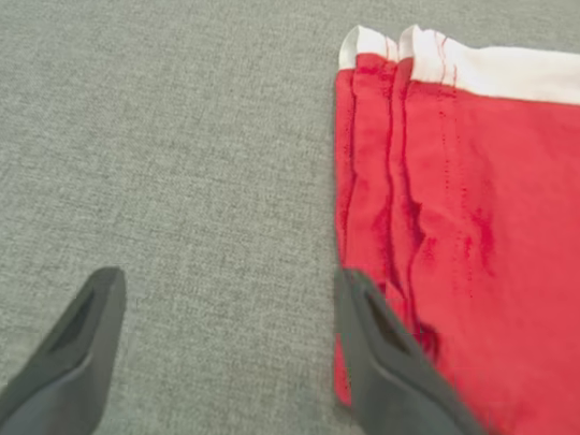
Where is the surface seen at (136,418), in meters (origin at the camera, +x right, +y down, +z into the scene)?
(-0.033, 0.044, 0.109)

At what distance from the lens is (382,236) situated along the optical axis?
0.498 feet

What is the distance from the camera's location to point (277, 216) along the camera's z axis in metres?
0.152

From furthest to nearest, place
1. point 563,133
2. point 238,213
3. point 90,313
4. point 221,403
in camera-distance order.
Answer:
point 563,133
point 238,213
point 221,403
point 90,313

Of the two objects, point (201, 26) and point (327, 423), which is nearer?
point (327, 423)

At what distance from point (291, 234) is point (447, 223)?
0.139 feet

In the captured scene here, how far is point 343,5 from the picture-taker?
241mm

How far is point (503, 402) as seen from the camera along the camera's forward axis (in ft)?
0.398

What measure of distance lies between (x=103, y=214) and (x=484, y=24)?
0.192m

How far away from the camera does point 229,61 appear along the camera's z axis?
0.651ft

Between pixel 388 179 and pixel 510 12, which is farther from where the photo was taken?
pixel 510 12

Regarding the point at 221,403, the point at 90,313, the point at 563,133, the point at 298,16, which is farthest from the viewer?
the point at 298,16

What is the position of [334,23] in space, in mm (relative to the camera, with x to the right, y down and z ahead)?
(18, -80, 229)

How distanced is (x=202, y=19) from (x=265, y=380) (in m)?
0.155

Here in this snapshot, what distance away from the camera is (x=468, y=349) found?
0.424 feet

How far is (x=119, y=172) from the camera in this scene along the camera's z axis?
15.2cm

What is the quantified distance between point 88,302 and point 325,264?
0.230ft

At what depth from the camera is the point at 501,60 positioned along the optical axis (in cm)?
21.6

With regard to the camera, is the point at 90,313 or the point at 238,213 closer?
the point at 90,313

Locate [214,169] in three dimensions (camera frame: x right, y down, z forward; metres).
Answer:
(-0.023, -0.014, 0.160)

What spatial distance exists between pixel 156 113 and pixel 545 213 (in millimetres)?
121

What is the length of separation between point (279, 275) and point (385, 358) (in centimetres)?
5.7

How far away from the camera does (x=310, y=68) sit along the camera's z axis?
20.3 cm
